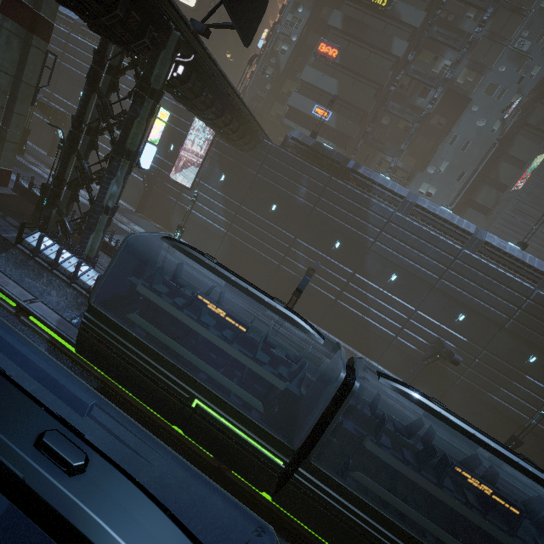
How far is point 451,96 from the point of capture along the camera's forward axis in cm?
3189

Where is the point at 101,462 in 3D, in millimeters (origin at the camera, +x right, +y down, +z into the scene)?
(-1603, 1795, 2559)

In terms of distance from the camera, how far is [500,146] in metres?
31.7

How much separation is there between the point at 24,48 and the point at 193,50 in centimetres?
1056

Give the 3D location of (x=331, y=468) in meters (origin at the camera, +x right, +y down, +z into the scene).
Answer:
(1.97, 6.47, 8.95)

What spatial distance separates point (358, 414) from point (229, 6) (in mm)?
15145

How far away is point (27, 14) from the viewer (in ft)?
47.2

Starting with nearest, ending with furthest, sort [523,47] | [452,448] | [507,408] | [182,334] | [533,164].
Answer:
[182,334] → [452,448] → [507,408] → [523,47] → [533,164]

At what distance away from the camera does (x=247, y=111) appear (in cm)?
1861

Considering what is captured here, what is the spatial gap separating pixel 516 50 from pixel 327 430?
4250 centimetres

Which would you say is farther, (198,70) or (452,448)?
(452,448)

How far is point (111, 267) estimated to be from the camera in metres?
8.76

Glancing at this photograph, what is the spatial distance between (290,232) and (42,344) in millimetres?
18841

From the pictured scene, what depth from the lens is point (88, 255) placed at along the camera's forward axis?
47.9 ft

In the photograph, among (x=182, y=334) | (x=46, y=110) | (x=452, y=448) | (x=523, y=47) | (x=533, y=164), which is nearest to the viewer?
(x=182, y=334)

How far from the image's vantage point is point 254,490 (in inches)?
374

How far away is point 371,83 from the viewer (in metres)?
30.3

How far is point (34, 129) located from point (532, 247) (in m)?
56.1

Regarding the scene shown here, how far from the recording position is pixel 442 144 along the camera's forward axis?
1284 inches

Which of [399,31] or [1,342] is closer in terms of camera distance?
[1,342]

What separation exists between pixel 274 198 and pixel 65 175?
605 inches

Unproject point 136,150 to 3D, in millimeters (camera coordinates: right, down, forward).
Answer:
(-6628, -5921, 13297)

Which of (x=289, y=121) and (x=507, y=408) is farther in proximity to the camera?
(x=289, y=121)
